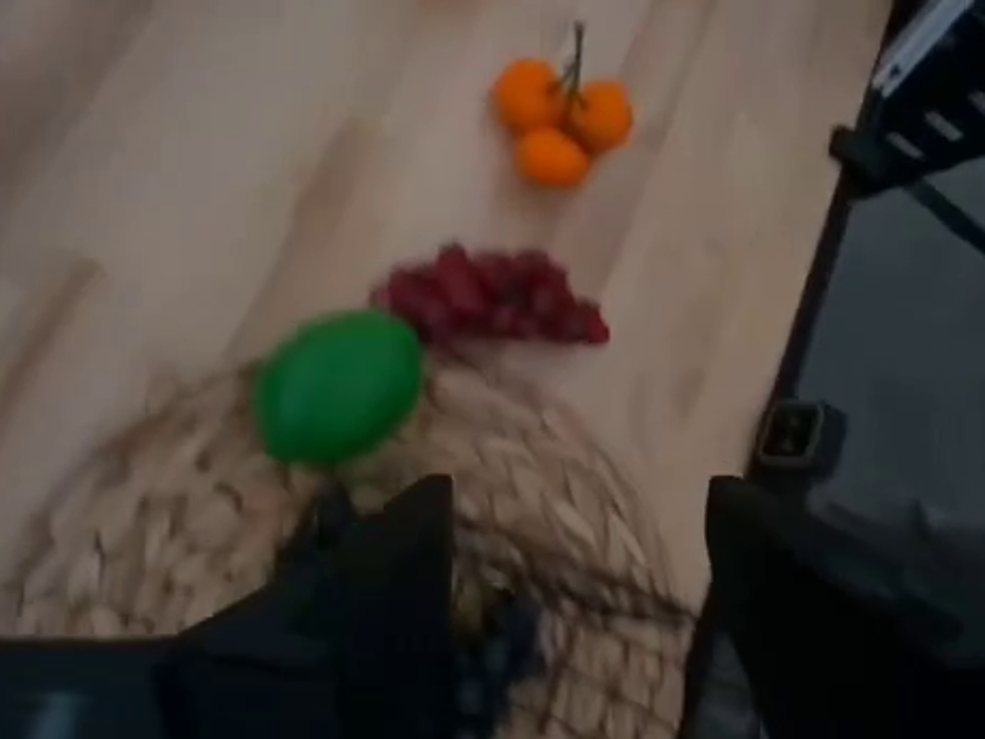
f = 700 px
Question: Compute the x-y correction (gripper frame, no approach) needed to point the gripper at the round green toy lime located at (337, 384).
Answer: 9.5 cm to the left; 4.8 cm down

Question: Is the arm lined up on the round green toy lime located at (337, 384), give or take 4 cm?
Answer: no

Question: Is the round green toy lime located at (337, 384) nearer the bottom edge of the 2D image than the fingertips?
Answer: no

